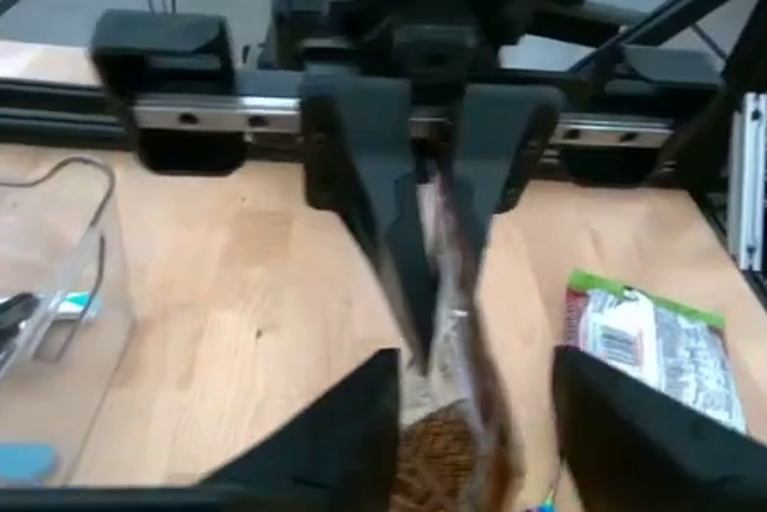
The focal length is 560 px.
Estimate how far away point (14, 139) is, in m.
0.452
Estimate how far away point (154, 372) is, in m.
0.330
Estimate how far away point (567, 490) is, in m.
0.312
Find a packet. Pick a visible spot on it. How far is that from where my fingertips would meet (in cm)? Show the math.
Where the fingertips would meet: at (472, 364), depth ≈ 11.0 cm
Packet: at (653, 338), depth ≈ 34.9 cm
Ahead = object depth − fingertip depth = 34.9 − 11.0 = 23.9 cm
Right of the fingertips ≈ 13.7 cm
Down from the fingertips ≈ 2.5 cm
Distance = √(ahead² + right² + down²) = √(23.9² + 13.7² + 2.5²) = 27.7 cm
